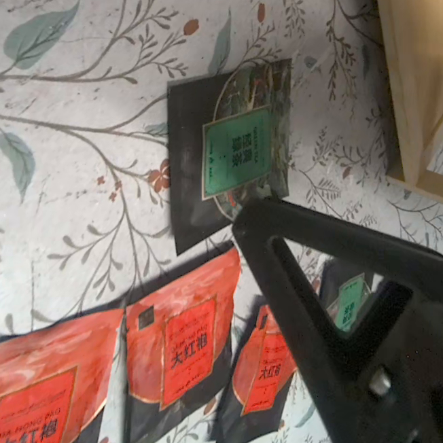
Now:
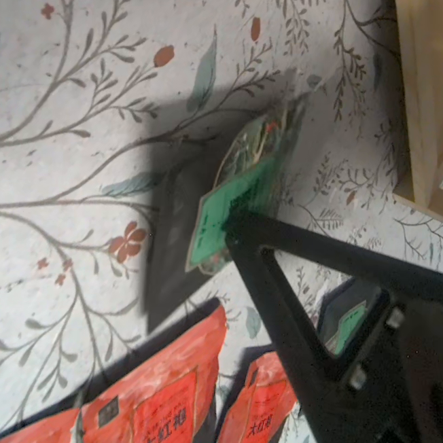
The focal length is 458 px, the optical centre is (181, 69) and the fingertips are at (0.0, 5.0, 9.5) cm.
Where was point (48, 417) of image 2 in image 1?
[101, 312]
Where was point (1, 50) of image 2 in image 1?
[80, 10]
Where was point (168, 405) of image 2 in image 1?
[193, 326]
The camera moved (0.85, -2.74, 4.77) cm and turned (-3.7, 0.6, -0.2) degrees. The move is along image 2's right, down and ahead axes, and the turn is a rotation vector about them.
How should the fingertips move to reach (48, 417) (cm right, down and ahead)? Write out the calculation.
Match in image 1: (101, 312)
Lens distortion: small
With the camera's turn undone = (101, 312) rotated by (3.7, -0.6, 0.2) degrees = (98, 275)
Parallax in y = 275 - 417 = -142 px
Pixels from centre = 275 - 69 = 206 px
Depth = (focal length * move down - pixels from centre * move ahead) / parallax = (458 * (-2.74) - 206 * 4.77) / (-142) = (-1254.92 - 982.62) / (-142) = -2237.54 / (-142) = 15.8 cm
Right of the camera ~ -4.5 cm
Down from the camera ~ 11.3 cm
Offset = (right, down, depth) - fingertips = (-4.5, 11.3, 15.8) - (0.0, 5.0, 9.5) = (-4.5, 6.3, 6.3) cm
Between the fingers? no
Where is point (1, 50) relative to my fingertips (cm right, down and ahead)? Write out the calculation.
Match in image 1: (80, 10)
Lens distortion: small
With the camera's turn undone = (80, 10) rotated by (3.7, -0.6, 0.2) degrees = (74, -21)
Parallax in x = 74 - 1 = 73 px
Pixels from centre = 74 - 181 = -107 px
Depth = (focal length * move right - pixels from centre * move ahead) / parallax = (458 * 0.85 - (-107) * 4.77) / 73 = (389.3 - (-510.39)) / 73 = 899.69 / 73 = 12.3 cm
Right of the camera = (x - centre x) * depth / focal length = (1 - 181) * 12.3 / 458 = -4.8 cm
Down from the camera = (y - centre y) * depth / focal length = (50 - 69) * 12.3 / 458 = -0.5 cm
Offset = (right, down, depth) - fingertips = (-4.8, -0.5, 12.3) - (0.0, 5.0, 9.5) = (-4.8, -5.5, 2.8) cm
Between the fingers? no
